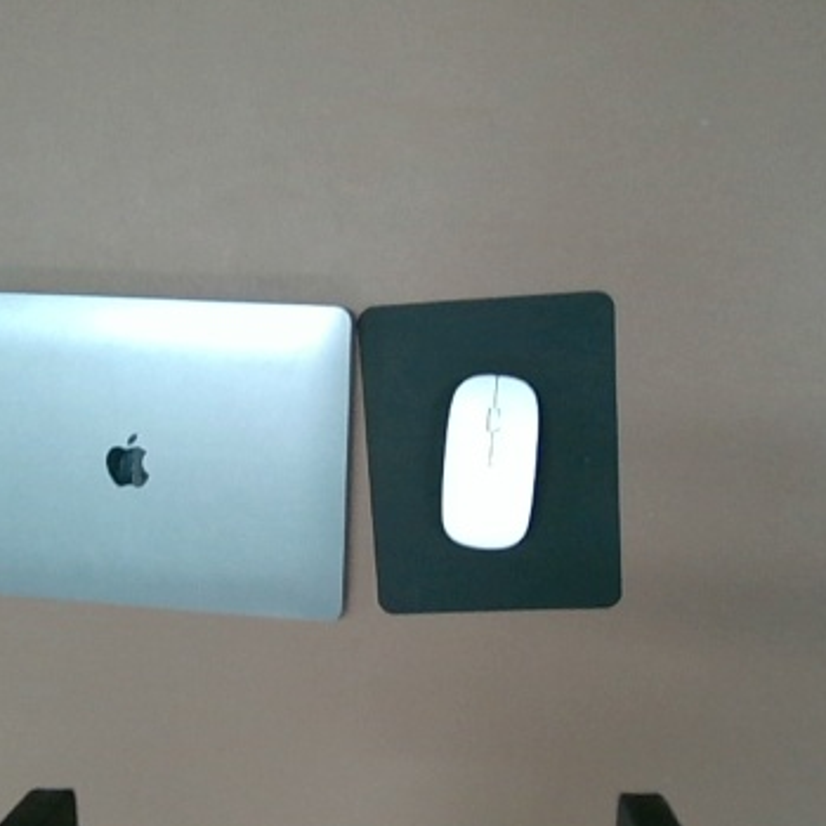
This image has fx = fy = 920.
Question: Which item needs only a narrow doorway for the arm to carry it through, the laptop or the white mouse? Format: JSON
Answer: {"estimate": "the white mouse"}

Question: Seen from the camera, does reaching the laptop from its right put the hand between the white mouse and the laptop? Format: JSON
Answer: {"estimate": "yes"}

Question: Sweeping your eyes across from the right edge, would the laptop be seen before or after the midpoint? Format: JSON
Answer: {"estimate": "after"}

